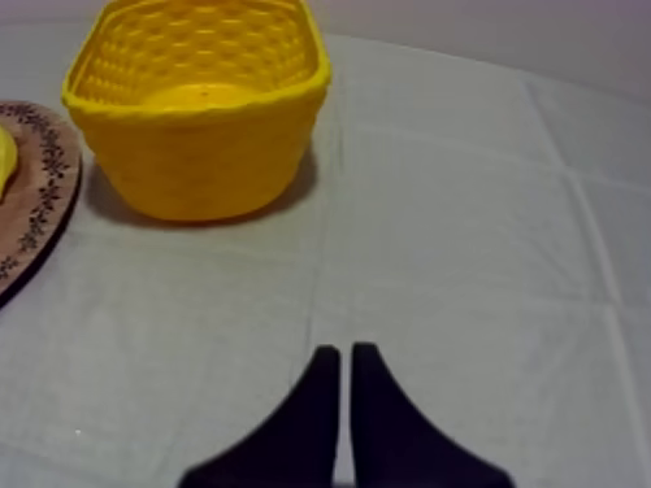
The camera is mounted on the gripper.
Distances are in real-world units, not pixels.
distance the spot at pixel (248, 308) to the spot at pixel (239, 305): 6 millimetres
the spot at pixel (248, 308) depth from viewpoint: 311 millimetres
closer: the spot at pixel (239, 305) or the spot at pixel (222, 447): The spot at pixel (222, 447)
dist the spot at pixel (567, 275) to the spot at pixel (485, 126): 196 millimetres
